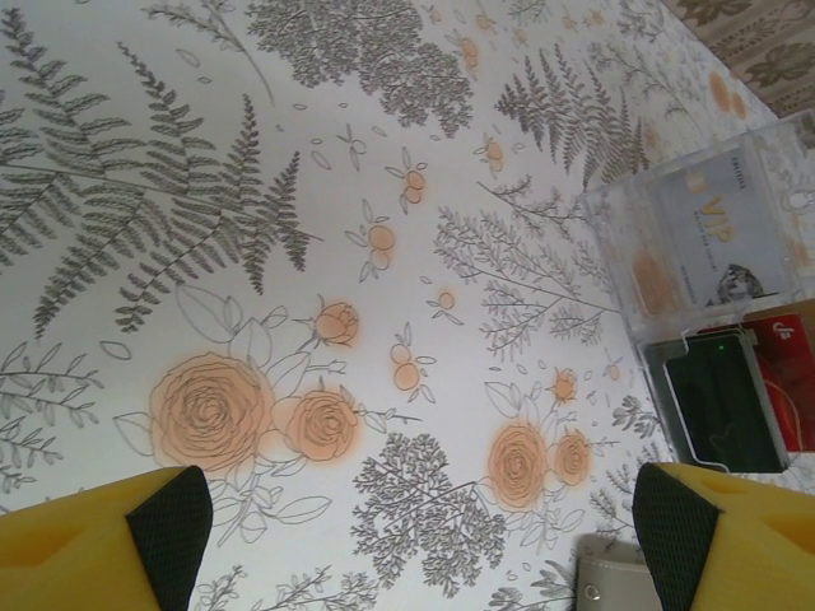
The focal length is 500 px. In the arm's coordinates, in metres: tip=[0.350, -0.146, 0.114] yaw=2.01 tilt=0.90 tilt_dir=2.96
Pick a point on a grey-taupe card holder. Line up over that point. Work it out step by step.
Grey-taupe card holder: at (609, 586)
Spot straight below the gripper: (252, 461)
Error right in the image ≈ 0.176 m
Error up in the image ≈ -0.068 m
Image right, in the arm's axes = (cos(yaw), sin(yaw)) = (cos(2.01), sin(2.01)) = (-0.425, 0.905)
Image up, in the arm's axes = (-sin(yaw), cos(yaw)) = (-0.905, -0.425)
Move = error right × image right + error up × image up = 0.176 × (-0.425, 0.905) + (-0.068) × (-0.905, -0.425) = (-0.013, 0.188) m
New position = tip + move = (0.350, -0.146) + (-0.013, 0.188) = (0.337, 0.042) m
Length of the move = √((-0.013)² + 0.188²) = 0.188 m
Already lined up (within 0.02 m)? 0.188 ≥ 0.02, so no
